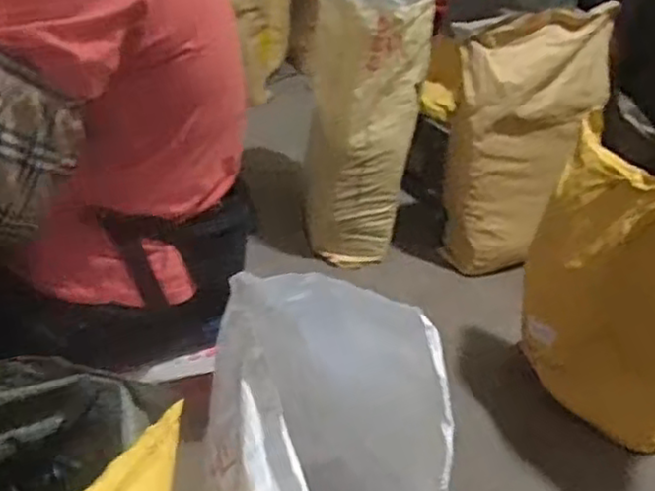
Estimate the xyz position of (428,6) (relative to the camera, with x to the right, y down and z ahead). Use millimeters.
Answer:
(222, -525, 1550)

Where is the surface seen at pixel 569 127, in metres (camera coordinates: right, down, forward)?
(0.568, -0.276, 1.643)

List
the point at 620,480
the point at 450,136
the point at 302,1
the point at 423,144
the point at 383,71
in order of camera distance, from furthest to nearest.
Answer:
the point at 302,1
the point at 423,144
the point at 450,136
the point at 383,71
the point at 620,480

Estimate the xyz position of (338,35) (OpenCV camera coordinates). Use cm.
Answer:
(2.5, -45.7, 153.4)

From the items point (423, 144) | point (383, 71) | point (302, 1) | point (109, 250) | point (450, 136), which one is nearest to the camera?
point (109, 250)

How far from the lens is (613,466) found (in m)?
1.364

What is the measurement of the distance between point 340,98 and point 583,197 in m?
0.605

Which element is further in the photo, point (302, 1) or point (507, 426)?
point (302, 1)

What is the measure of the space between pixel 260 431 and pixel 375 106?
1.063 metres

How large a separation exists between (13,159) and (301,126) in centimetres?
215.8

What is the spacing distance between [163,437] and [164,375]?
0.270 metres

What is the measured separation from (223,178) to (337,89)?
0.841 m

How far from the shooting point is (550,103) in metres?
1.753

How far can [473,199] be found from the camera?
5.592 ft

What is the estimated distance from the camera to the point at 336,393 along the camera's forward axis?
33.68 inches

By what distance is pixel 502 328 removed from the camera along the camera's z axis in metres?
1.707

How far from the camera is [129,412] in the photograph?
621mm

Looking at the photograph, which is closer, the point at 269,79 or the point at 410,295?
the point at 410,295

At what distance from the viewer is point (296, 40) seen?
8.846 feet

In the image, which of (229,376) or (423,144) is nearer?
(229,376)

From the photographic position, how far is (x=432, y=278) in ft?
5.806

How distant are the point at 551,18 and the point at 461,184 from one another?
0.426 metres

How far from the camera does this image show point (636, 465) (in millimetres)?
1357
